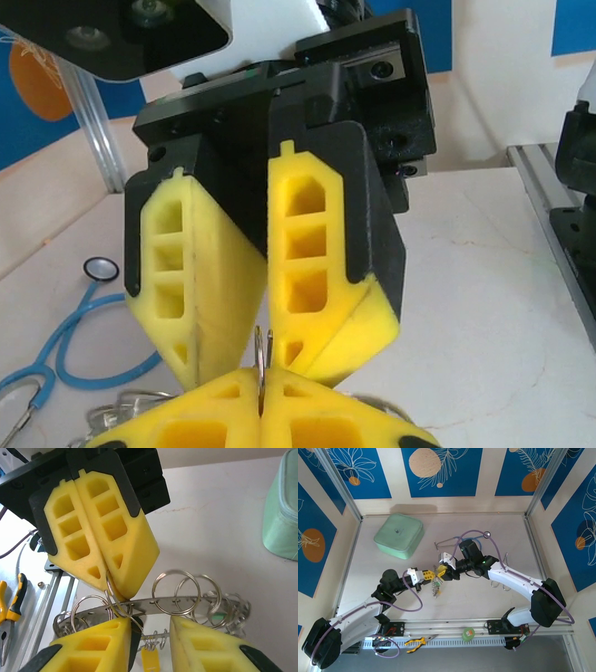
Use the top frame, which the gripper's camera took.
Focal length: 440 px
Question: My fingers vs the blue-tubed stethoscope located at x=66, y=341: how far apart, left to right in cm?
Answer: left by 20.8 centimeters

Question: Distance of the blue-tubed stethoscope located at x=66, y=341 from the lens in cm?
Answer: around 47.1 centimeters

